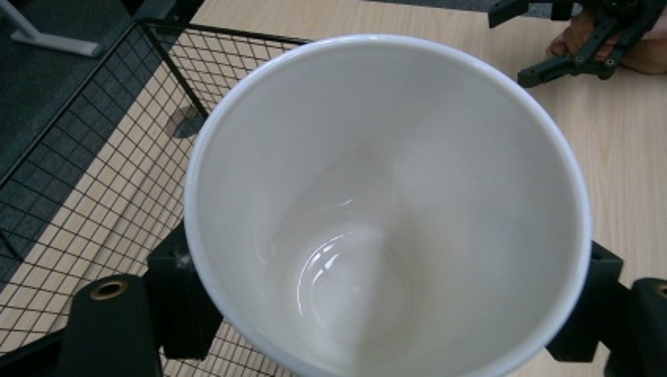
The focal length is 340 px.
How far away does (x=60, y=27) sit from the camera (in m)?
1.664

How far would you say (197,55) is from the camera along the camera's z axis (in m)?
0.463

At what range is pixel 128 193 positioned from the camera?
1.207 feet

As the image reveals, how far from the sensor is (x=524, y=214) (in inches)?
2.48

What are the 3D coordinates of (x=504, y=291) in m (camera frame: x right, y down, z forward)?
(0.032, 0.019, 0.063)

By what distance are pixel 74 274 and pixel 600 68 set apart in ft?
1.712

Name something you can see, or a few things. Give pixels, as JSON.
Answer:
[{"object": "cup", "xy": [386, 204]}]

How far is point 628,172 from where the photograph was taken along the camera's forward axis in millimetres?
322

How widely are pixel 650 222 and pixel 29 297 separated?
1.894 ft

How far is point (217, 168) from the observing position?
2.49 inches

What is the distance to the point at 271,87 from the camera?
6.7 centimetres

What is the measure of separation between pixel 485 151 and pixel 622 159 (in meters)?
0.358

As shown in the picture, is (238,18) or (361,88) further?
(238,18)

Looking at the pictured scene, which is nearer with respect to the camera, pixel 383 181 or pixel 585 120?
pixel 383 181

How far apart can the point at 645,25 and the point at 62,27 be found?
2.205 m

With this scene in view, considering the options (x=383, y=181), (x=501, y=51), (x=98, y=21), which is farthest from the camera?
(x=98, y=21)

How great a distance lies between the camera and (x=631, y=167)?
1.064 feet

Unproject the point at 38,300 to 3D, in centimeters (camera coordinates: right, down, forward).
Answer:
(-28.2, 10.7, 32.4)
